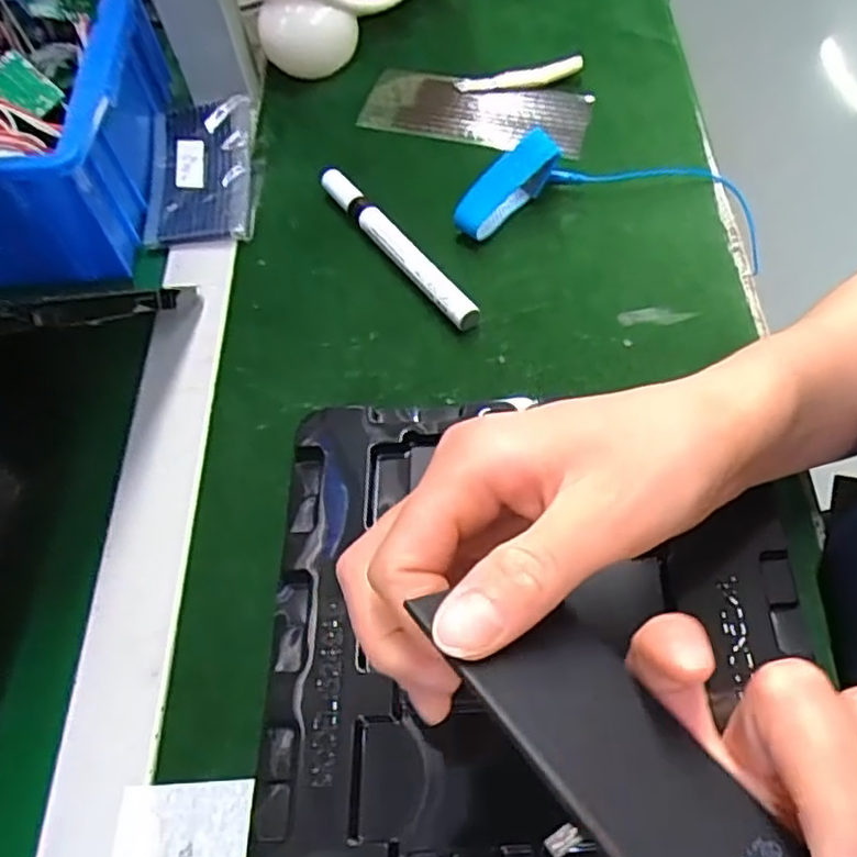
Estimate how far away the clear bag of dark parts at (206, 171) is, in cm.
43.9
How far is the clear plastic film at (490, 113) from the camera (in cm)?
47.7
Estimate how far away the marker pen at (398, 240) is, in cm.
40.8
